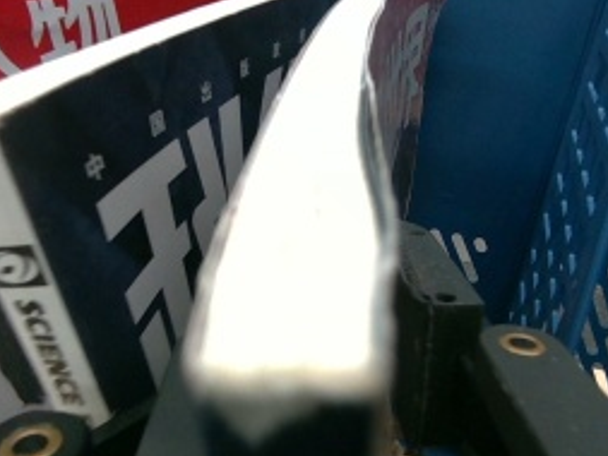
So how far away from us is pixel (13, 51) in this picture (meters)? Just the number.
0.146
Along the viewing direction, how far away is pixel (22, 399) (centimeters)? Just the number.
15.7
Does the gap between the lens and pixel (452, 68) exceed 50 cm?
No
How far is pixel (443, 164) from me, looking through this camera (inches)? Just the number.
9.5
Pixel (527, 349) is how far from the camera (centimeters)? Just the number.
7.2
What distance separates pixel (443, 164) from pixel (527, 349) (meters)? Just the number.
0.179
